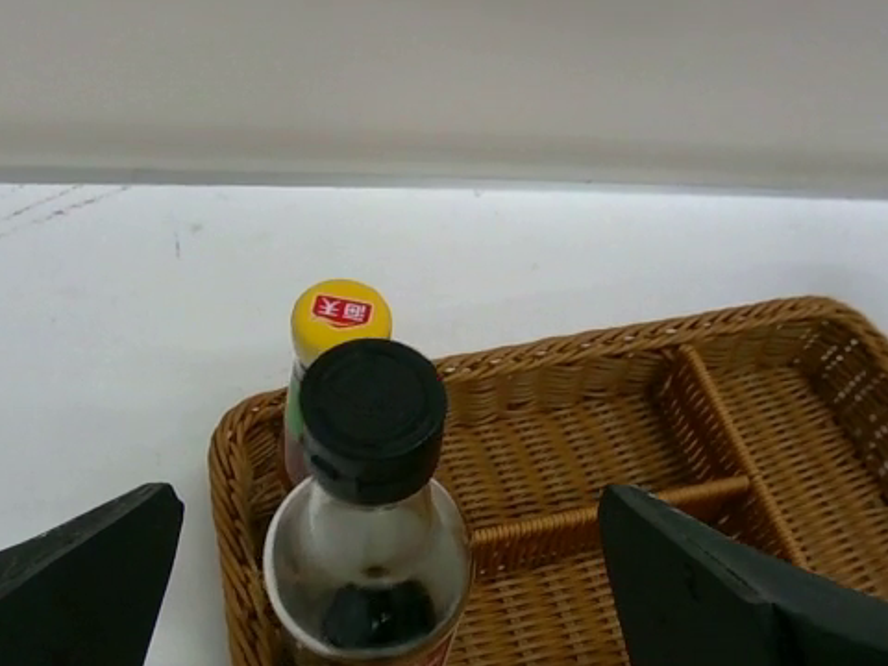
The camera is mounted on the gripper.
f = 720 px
[request] Need the left-right offset of the wicker tray at (777, 419) wrt the fingertips. Answer in cm.
[reply] 23.7 right
[request] Need the left-right offset of the yellow-capped bottle at (341, 309) wrt the fingertips. Answer in cm.
[reply] 1.7 left
[request] Project the fingertip-to-wicker tray at (777, 419) vector onto the approach axis: how long is it (cm)? Number only.
[reply] 20.6
